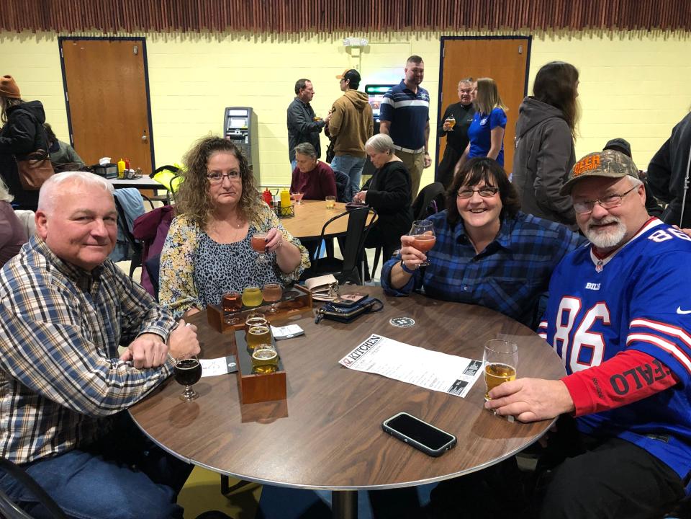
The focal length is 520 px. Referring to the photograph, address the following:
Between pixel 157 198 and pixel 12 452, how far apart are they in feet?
13.0

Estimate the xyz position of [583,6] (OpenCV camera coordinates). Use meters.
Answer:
(3.51, -3.74, 7.64)

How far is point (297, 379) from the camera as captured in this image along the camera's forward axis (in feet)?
5.08

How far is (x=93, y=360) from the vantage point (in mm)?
1368

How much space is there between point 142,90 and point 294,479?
28.2 ft

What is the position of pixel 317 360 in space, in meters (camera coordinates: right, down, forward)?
(-0.09, 0.32, 1.67)

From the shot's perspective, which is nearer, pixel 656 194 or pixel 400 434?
pixel 400 434

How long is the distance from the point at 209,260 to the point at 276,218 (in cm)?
46

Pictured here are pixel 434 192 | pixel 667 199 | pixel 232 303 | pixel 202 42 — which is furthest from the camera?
pixel 202 42

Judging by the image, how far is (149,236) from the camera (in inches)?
111

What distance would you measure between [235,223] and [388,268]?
2.56 ft

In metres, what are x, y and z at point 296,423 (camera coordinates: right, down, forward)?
(-0.12, 0.42, 1.33)

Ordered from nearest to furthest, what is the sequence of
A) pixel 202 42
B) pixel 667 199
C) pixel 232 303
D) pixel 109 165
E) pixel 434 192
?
pixel 232 303, pixel 667 199, pixel 434 192, pixel 109 165, pixel 202 42

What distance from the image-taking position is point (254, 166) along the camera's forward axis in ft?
27.7

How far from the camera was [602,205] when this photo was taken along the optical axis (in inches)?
67.2

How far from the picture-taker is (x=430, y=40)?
26.0ft

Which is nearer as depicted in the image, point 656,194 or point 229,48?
point 656,194

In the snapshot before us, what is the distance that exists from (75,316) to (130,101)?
806cm

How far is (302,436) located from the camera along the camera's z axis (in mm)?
1272

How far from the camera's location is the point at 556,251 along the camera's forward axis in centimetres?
208

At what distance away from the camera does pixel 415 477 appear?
113 centimetres

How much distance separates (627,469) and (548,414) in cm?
29
